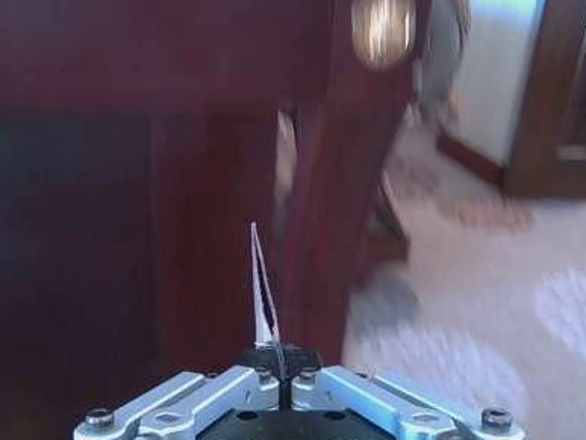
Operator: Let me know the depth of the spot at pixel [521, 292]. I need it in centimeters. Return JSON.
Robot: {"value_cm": 147}
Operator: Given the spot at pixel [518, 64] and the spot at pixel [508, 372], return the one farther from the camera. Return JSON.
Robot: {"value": "spot at pixel [518, 64]"}
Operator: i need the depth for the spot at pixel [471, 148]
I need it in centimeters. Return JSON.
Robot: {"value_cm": 220}
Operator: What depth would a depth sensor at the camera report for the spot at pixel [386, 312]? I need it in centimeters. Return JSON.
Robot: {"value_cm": 135}
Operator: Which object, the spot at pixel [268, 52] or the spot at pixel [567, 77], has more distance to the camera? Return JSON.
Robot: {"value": "spot at pixel [567, 77]"}
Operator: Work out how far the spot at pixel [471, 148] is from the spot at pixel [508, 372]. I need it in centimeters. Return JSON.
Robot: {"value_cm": 117}
